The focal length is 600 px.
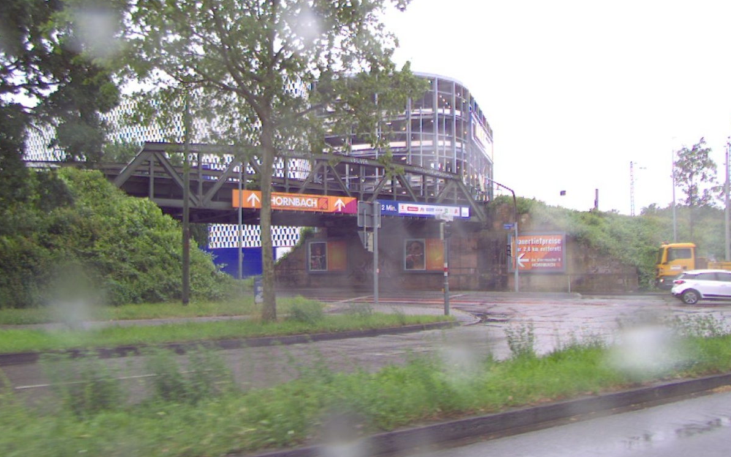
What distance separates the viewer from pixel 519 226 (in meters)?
46.8

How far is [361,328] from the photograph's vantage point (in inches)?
593

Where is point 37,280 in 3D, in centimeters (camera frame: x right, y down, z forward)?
(-1275, 193, 2205)

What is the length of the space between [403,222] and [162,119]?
32.8m

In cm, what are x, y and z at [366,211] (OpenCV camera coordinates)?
(-1, -75, 2841)

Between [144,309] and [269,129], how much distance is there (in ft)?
22.4

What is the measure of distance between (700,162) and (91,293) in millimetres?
51143

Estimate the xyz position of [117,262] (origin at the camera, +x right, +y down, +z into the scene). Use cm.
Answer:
(-1032, 133, 2401)

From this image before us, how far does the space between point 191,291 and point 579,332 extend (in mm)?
17917

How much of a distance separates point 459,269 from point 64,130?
34914 millimetres

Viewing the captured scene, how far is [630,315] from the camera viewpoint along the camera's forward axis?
962cm

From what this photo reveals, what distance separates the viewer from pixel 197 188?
34.5 m

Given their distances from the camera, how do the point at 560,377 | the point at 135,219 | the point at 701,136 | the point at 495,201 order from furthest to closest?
1. the point at 701,136
2. the point at 495,201
3. the point at 135,219
4. the point at 560,377

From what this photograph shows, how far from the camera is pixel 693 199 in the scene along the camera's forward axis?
181ft

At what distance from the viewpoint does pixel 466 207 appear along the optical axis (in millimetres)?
46957

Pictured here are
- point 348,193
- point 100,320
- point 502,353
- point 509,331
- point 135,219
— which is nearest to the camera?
point 502,353

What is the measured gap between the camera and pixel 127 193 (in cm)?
2938

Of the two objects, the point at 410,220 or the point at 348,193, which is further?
the point at 410,220

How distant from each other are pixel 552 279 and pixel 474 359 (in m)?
40.9

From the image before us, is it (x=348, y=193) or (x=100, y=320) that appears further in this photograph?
(x=348, y=193)

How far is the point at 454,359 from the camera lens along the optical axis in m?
6.92

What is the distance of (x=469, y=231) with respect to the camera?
47925mm

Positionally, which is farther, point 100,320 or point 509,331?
point 100,320
